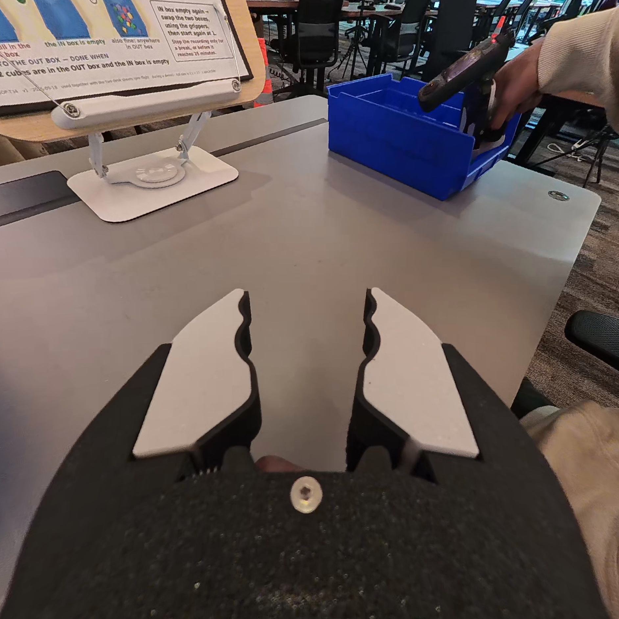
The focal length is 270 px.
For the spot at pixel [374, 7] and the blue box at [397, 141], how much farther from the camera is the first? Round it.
100 in
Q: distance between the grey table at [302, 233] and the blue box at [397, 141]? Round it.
9 in
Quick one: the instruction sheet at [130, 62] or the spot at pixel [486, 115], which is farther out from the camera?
the spot at pixel [486, 115]
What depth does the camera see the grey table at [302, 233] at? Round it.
15 in
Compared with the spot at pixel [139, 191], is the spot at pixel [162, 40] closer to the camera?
yes
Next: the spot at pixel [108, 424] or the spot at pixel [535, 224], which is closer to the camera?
the spot at pixel [108, 424]
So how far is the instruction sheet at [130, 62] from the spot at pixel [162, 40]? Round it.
2 in
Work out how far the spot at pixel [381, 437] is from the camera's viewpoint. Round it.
3 in
